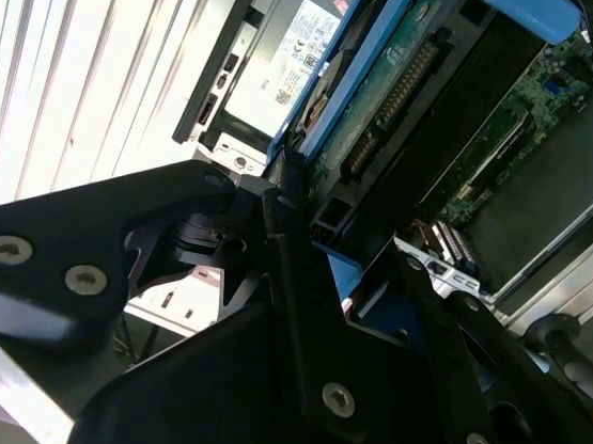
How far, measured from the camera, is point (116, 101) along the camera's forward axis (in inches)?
19.47

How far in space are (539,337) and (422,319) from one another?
684 millimetres

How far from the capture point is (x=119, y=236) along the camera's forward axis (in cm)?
8.4

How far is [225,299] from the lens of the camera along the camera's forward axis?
0.110 m

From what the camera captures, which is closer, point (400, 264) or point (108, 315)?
point (108, 315)

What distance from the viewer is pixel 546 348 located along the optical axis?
2.166 feet

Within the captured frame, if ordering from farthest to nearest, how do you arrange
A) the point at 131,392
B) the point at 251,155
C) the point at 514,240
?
1. the point at 514,240
2. the point at 251,155
3. the point at 131,392

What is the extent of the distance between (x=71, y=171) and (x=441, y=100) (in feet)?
1.779

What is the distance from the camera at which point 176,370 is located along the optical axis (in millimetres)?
67

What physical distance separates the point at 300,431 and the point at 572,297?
0.710 metres

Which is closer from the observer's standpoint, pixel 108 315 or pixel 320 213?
pixel 108 315

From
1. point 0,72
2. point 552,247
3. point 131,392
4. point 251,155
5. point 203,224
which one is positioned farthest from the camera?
point 0,72

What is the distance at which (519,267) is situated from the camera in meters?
0.402

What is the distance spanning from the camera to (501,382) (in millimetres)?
104

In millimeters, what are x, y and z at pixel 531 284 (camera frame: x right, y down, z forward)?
(223, 59, 398)

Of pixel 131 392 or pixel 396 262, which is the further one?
pixel 396 262

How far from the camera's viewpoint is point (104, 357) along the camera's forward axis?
71 millimetres

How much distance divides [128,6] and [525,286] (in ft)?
1.612

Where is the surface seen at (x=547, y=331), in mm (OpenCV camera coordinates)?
(394, 172, 656)

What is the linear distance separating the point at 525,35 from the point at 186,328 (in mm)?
663

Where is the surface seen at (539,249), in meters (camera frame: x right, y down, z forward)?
(0.226, 0.025, 0.391)

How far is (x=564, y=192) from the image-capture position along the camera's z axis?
0.402m
